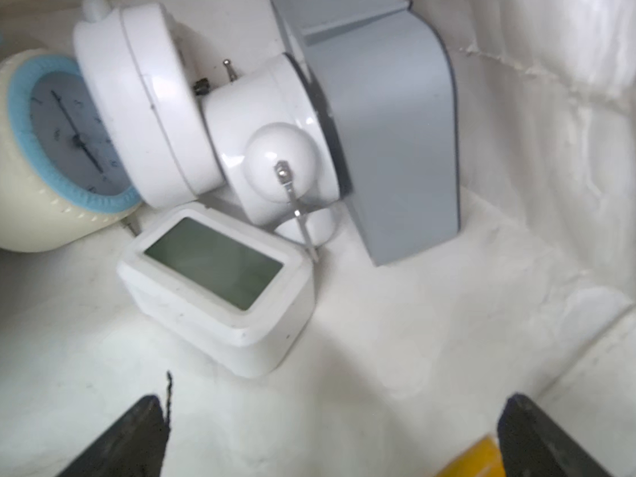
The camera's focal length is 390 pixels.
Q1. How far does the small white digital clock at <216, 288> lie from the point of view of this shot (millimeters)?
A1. Maybe 167 millimeters.

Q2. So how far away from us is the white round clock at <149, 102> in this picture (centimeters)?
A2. I'd estimate 16.5 centimeters.

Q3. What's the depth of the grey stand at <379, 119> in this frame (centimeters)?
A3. I'd estimate 13.4 centimeters.

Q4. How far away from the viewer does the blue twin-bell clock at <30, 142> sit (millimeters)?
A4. 162 millimeters.

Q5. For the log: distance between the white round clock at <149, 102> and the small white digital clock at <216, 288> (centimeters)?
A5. Best guess: 8.0 centimeters.

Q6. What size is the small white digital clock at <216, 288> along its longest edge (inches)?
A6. It's about 3.5 inches long.

